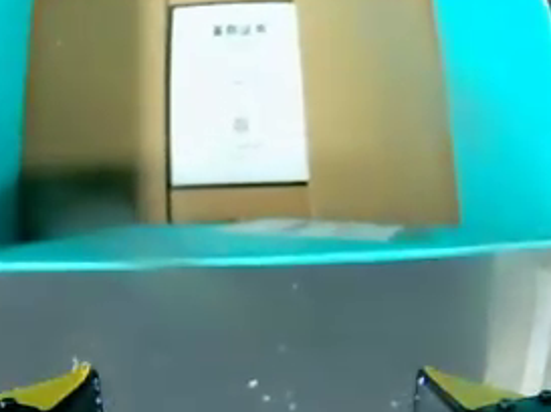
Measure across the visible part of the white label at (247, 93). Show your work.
Physical size ~ 11.1 cm
Endpoints: (170, 96), (301, 91)
Apparent size = sqrt((301 - 170)**2 + (96 - 91)**2) = 131 px
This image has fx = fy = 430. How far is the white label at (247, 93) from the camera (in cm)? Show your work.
Depth = focal length * physical size / apparent size = 430 * 11.1 / 131 = 36.4 cm
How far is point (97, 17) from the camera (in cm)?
34.1
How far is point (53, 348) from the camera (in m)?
0.35
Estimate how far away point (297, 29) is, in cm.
34.3
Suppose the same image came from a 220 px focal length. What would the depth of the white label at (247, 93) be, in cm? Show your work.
Depth = focal length * physical size / apparent size = 220 * 11.1 / 131 = 18.6 cm
